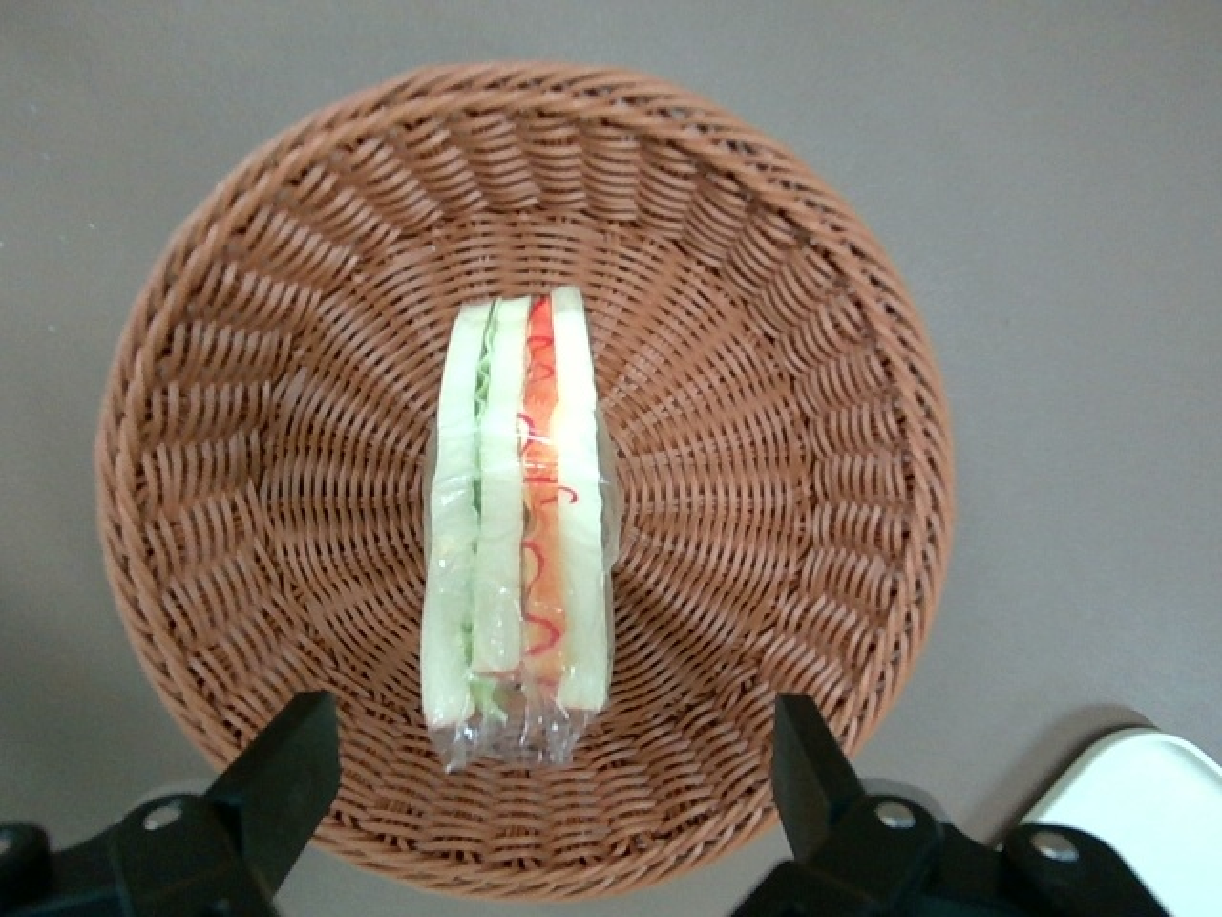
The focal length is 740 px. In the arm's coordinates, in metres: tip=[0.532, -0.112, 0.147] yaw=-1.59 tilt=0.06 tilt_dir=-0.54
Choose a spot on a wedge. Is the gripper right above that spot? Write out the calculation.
Wedge: pixel (518, 528)
Going straight down, the gripper lands at: (564, 664)
Offset right in the image ≈ -0.014 m
Offset up in the image ≈ 0.032 m
Image right, in the arm's axes = (cos(yaw), sin(yaw)) = (cos(-1.59), sin(-1.59)) = (-0.019, -1.000)
Image up, in the arm's axes = (-sin(yaw), cos(yaw)) = (1.000, -0.019)
Move = offset right * image right + offset up * image up = -0.014 * (-0.019, -1.000) + 0.032 * (1.000, -0.019) = (0.032, 0.013) m
Goal = tip + move = (0.532, -0.112) + (0.032, 0.013) = (0.564, -0.099) m
Distance to move = sqrt(0.032^2 + 0.013^2) = 0.035 m
Lined up (within 0.02 m)? 0.035 >= 0.02, so no
